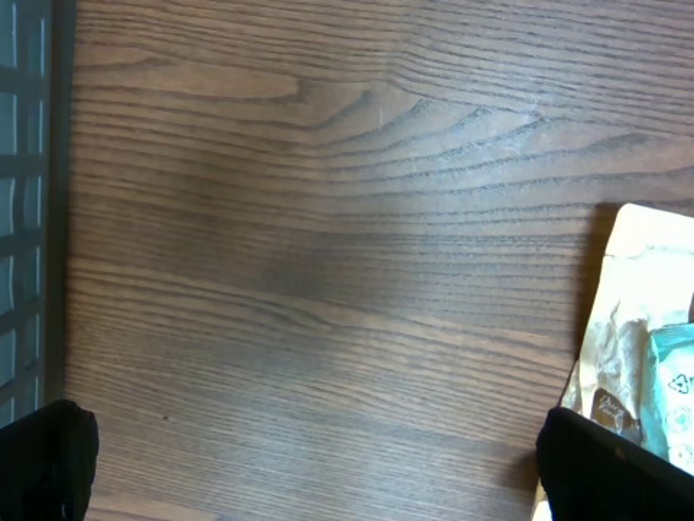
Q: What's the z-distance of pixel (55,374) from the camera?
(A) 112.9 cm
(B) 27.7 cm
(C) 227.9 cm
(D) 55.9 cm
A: (B)
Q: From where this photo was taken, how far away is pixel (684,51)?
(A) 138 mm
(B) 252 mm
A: (B)
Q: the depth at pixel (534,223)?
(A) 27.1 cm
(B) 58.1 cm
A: (A)
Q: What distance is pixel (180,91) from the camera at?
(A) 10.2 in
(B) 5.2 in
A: (A)
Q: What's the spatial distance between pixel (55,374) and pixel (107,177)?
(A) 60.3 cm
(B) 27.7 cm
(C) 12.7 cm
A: (C)
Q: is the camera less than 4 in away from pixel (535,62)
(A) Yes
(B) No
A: (B)
